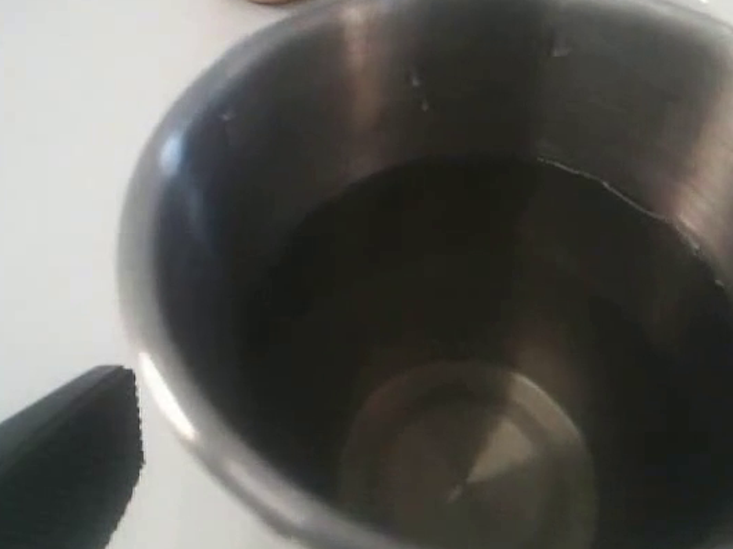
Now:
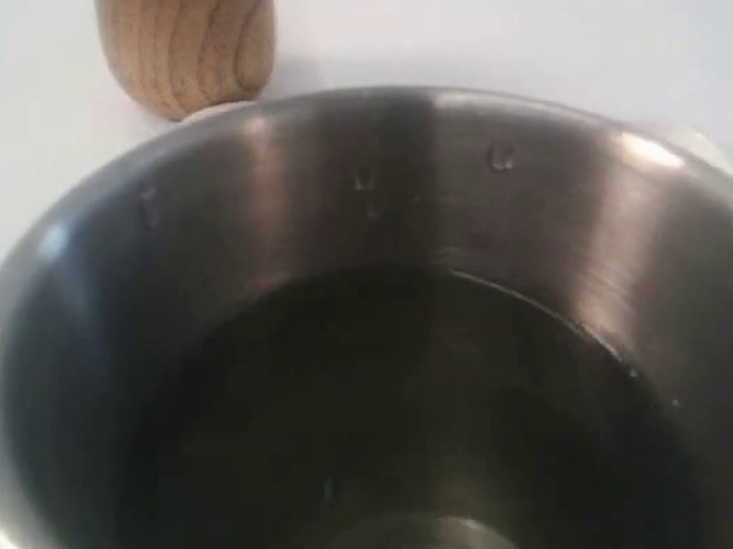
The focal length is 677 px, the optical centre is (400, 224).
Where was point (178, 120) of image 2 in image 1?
[261, 5]
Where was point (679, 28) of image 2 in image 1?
out of view
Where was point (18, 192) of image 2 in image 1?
[120, 74]
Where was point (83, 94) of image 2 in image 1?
out of view
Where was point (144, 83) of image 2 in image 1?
out of view
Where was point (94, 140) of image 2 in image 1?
[182, 23]
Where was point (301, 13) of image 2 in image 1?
out of view
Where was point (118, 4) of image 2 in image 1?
out of view
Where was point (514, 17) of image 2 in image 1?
out of view
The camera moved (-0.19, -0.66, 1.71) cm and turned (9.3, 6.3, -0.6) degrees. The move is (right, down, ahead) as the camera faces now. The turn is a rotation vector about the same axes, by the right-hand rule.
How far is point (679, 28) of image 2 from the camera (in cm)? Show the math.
Match in image 1: out of view, so can't triangulate
Estimated depth ≈ 43.6 cm
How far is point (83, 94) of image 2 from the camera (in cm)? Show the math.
Match in image 1: out of view, so can't triangulate
Estimated depth ≈ 34.9 cm
